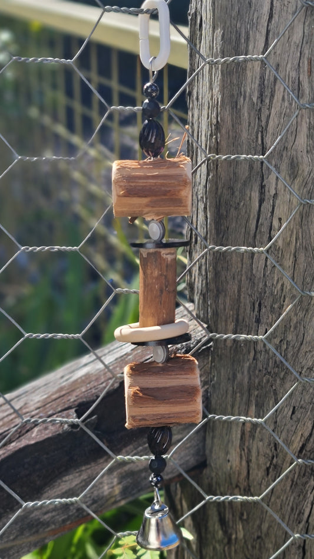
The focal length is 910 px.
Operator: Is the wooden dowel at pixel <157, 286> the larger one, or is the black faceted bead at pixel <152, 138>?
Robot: The wooden dowel wins.
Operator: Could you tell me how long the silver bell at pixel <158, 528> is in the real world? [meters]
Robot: 0.033 metres, roughly.
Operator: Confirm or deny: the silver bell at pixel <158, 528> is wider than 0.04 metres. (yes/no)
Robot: no
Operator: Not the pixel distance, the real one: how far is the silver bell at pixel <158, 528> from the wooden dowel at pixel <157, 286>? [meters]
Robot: Somewhere around 0.128 metres.
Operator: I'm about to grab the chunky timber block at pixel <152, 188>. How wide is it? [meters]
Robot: Approximately 0.039 metres.
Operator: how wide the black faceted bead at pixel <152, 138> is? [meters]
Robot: Looks like 0.013 metres.
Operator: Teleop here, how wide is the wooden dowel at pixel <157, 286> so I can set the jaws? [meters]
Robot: 0.019 metres or so.
